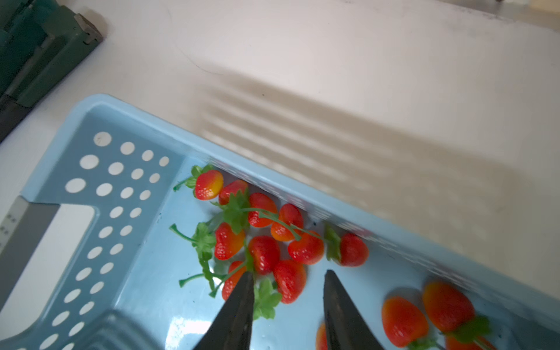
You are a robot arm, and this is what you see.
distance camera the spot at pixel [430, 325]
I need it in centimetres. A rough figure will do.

Looks like 13 cm.

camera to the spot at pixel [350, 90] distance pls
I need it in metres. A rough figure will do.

Estimated at 0.18 m.

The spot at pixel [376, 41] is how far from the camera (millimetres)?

I'd estimate 187 mm.

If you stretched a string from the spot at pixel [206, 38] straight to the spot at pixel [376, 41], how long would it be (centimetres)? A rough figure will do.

They're about 18 cm apart.

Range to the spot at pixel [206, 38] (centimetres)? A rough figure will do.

22 cm.

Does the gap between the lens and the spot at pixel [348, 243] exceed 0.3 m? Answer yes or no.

no

